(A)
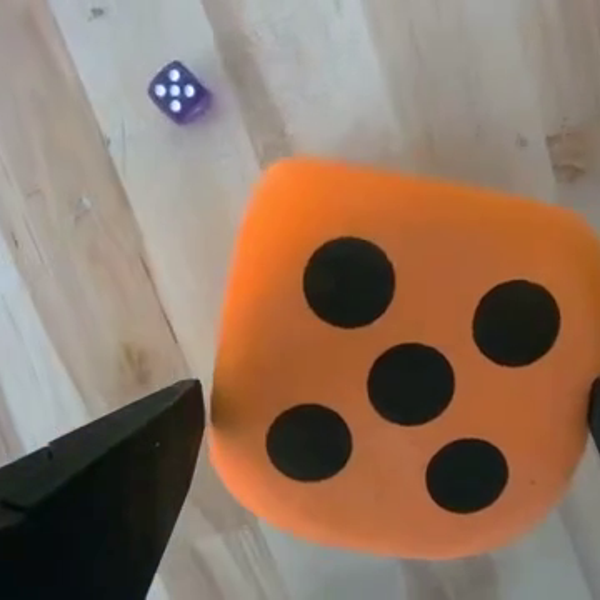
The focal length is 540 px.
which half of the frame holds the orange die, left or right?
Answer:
Right.
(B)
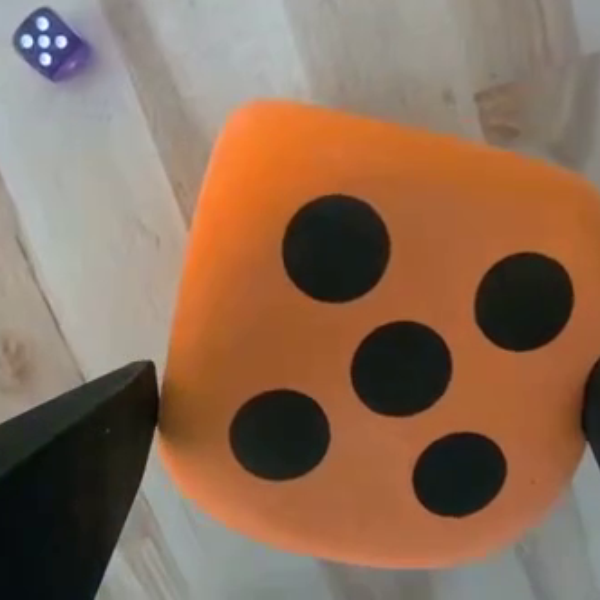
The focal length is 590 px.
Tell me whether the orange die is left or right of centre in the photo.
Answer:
Right.
